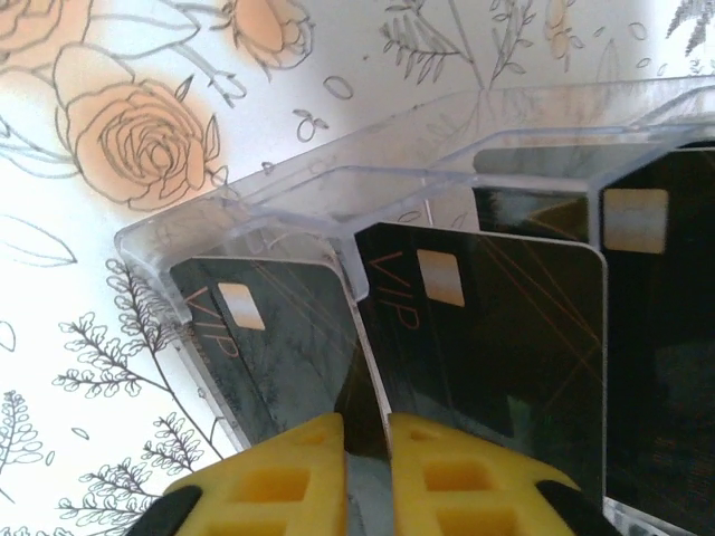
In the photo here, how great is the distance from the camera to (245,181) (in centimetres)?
10.5

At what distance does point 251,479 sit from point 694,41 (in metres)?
0.242

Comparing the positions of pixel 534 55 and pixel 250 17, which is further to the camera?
pixel 534 55

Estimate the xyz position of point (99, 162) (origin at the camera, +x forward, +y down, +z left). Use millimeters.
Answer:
(89, -22, 54)

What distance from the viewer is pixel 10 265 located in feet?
0.284

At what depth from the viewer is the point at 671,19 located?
17.6 cm

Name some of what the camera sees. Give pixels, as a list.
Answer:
- clear divided tray (280, 201)

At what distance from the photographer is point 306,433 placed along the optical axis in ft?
0.263

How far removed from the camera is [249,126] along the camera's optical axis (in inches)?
4.05

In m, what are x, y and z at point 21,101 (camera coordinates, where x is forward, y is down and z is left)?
(0.080, -0.031, 0.063)

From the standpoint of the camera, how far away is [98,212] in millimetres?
92

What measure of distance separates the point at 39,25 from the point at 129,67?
1.5 cm

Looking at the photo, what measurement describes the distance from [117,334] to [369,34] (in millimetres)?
96

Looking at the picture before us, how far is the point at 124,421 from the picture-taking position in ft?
0.352

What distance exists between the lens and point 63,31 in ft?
0.264

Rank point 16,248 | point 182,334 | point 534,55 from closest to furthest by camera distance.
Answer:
point 16,248 < point 182,334 < point 534,55

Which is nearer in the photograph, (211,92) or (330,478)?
(330,478)

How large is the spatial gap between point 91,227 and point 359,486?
0.258 feet
